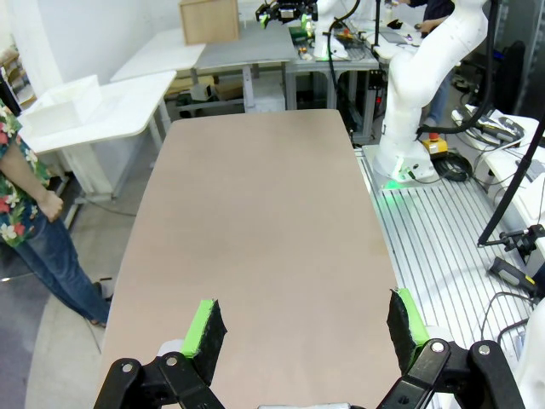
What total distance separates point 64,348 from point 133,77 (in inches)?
66.47

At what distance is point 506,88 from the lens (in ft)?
7.046

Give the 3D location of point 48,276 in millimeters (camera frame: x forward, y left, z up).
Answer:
(1098, 1015, -292)

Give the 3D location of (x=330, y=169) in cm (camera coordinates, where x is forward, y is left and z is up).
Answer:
(82.3, -15.0, 11.2)

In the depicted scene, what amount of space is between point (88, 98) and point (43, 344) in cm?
138.5

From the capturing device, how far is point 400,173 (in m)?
0.955

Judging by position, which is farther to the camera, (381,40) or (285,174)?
(381,40)

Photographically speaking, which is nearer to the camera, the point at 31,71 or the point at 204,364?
the point at 204,364

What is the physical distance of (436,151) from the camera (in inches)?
39.50

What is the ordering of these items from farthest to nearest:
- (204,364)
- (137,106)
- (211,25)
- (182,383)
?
(211,25), (137,106), (204,364), (182,383)

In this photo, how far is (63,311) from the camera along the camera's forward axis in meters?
1.458

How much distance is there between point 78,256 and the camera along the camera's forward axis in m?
1.760

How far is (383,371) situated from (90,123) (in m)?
1.370

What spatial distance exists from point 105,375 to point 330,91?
197.5cm

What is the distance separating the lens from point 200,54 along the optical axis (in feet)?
6.041

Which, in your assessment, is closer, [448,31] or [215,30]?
[448,31]

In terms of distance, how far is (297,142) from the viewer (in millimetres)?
919

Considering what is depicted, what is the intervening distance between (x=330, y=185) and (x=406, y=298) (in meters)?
0.680

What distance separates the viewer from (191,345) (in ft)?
0.328

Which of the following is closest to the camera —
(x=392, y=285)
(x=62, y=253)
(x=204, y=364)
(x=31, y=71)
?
(x=204, y=364)

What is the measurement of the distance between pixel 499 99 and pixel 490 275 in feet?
8.364

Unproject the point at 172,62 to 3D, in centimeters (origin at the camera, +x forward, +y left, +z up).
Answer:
(180.2, 68.1, 98.3)

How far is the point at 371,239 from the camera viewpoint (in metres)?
0.659
